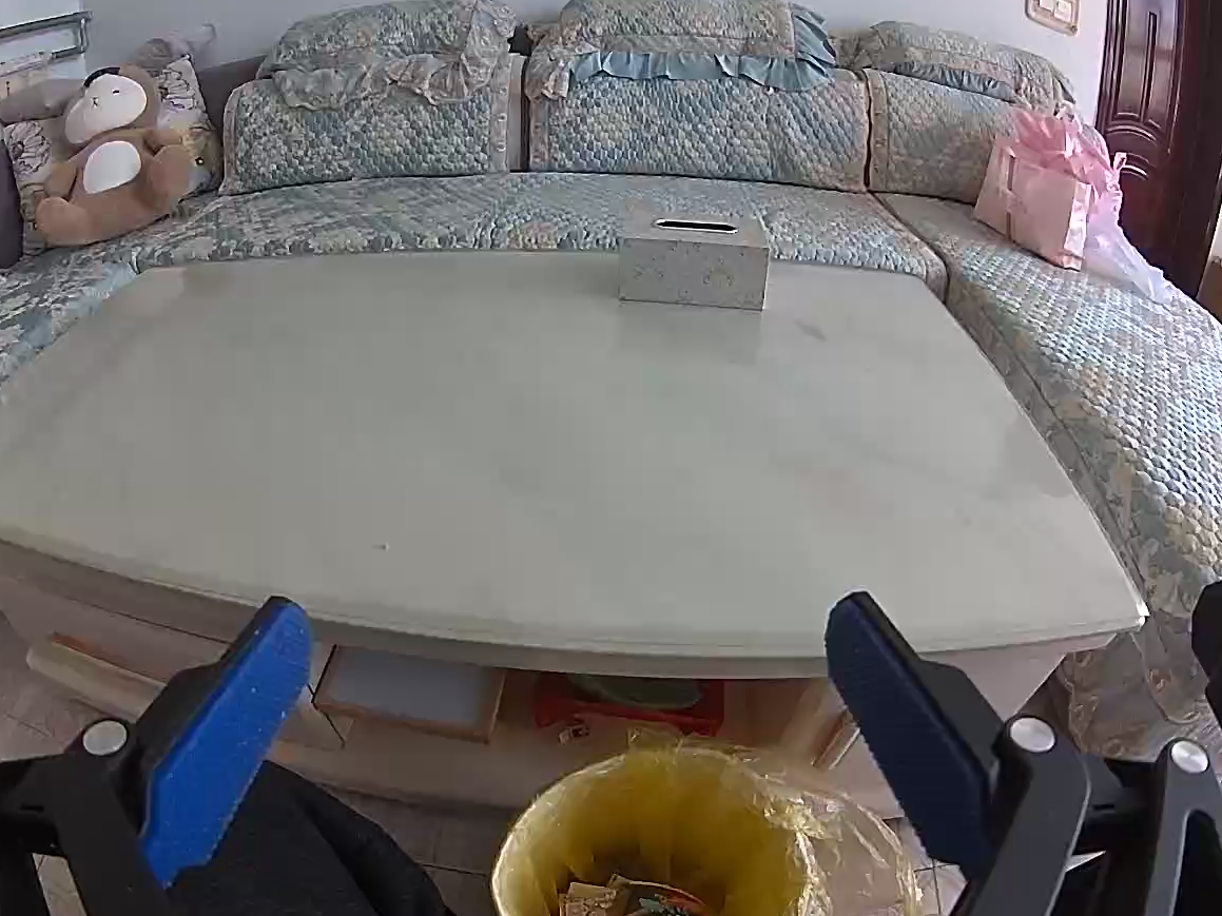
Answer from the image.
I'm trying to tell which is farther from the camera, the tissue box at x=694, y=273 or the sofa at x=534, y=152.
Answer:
The sofa.
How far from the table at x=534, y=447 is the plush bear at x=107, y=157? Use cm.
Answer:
Roughly 173.3 cm.
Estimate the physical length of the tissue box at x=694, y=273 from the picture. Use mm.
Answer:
Roughly 189 mm.
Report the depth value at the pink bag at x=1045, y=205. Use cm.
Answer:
Roughly 115.7 cm.
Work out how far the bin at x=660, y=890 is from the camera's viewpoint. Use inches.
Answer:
Roughly 20.9 in.
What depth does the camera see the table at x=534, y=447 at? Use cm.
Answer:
Roughly 57.3 cm.
